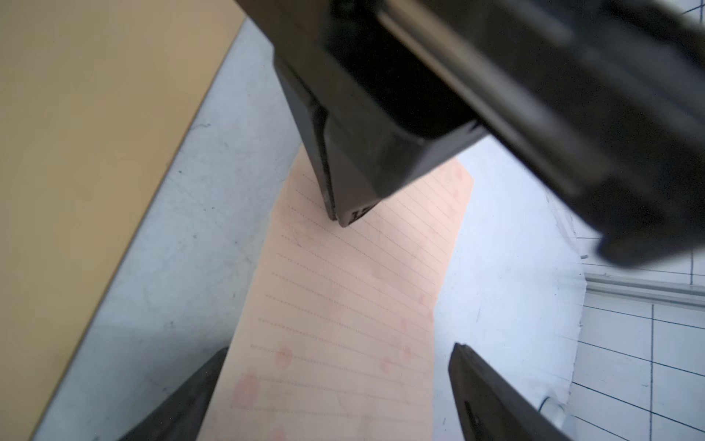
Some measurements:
Prompt: At what distance from the camera does the envelope at column 96, row 153 appear, in mm? Digits only.
Response: 73

Prompt: Report the depth value at the spot at column 116, row 64. Give it in mm. Digits only.
Response: 77

Prompt: Is the spot at column 220, row 126 nearer to the point the photo was taken from than the spot at column 359, row 424? Return a boolean.
Response: True

Prompt: Estimate depth: the spot at column 287, row 402. Give it in mm. Digits only.
Response: 106

Prompt: Between the spot at column 128, row 416 and the spot at column 126, row 135, how far is it, in mm? Digits only.
Response: 81

